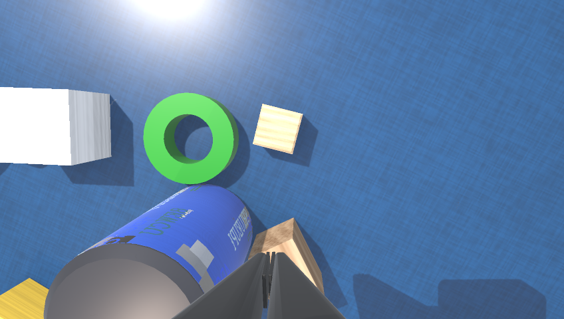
Still short of the block at (277, 129) after the jaws advance 8 inches straight ahead? True or false?
False
Q: how far are the fingertips from the cube at (54, 126)? Roughly is fine. Say it as you would aloud.
Six inches
From the wrist camera's point of view, how high or low is the block at (277, 129) relative to the gripper's aim? Roughly is fine. Say it as you would aloud.
Up two inches
